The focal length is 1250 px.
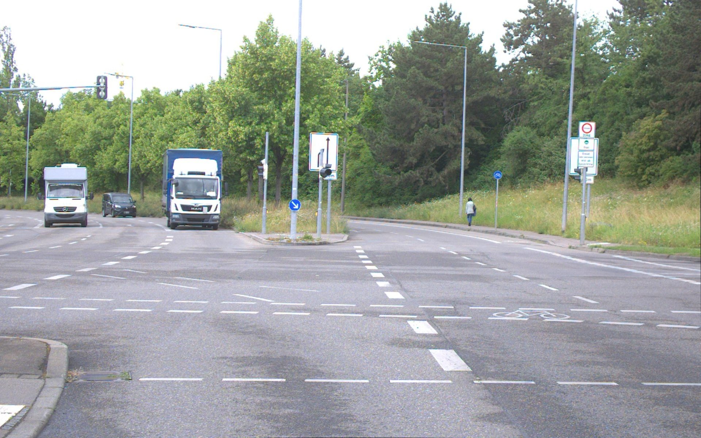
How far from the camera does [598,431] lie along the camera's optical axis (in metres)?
8.27

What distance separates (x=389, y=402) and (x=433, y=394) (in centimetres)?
53

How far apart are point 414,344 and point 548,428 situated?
15.4 ft

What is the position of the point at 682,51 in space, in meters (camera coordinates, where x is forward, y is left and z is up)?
(69.84, -18.66, 9.05)

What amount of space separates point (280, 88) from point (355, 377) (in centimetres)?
5292

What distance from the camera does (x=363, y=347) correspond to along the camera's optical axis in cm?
1266

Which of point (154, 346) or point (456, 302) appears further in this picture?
point (456, 302)

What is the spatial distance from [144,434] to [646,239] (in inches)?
1480

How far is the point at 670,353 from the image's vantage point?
12.6m

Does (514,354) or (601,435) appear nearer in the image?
(601,435)

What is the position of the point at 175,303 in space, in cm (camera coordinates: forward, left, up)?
(1796, 249, -126)

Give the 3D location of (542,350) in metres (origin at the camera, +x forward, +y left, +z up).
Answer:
(12.66, -1.97, -1.37)

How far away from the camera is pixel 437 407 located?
29.9 ft

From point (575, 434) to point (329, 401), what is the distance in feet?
6.45

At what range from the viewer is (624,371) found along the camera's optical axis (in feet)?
36.9

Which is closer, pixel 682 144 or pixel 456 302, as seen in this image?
pixel 456 302

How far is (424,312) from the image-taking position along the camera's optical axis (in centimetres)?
1688

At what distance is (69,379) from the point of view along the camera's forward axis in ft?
33.1

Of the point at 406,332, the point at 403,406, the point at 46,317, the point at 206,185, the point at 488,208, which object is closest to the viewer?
the point at 403,406

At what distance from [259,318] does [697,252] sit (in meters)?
24.0

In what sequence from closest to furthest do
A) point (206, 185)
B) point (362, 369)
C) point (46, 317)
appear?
point (362, 369) < point (46, 317) < point (206, 185)

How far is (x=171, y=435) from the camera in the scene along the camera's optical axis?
796 cm

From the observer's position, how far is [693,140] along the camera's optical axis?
70.1 meters
